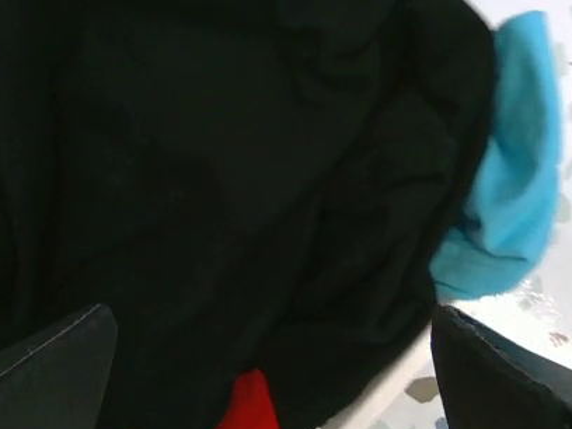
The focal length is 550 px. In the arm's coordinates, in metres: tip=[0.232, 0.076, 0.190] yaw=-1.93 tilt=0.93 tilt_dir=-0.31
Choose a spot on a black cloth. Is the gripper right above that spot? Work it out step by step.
Black cloth: at (212, 115)
Going straight down, the gripper lands at: (289, 302)
Offset right in the image ≈ -0.032 m
Offset up in the image ≈ 0.078 m
Image right, in the arm's axes = (cos(yaw), sin(yaw)) = (cos(-1.93), sin(-1.93)) = (-0.352, -0.936)
Image up, in the arm's axes = (-sin(yaw), cos(yaw)) = (0.936, -0.352)
Move = offset right * image right + offset up * image up = -0.032 * (-0.352, -0.936) + 0.078 * (0.936, -0.352) = (0.084, 0.002) m
Goal = tip + move = (0.232, 0.076) + (0.084, 0.002) = (0.316, 0.078) m
Distance to move = sqrt(0.084^2 + 0.002^2) = 0.084 m
Lined up (within 0.02 m)? 0.084 >= 0.02, so no
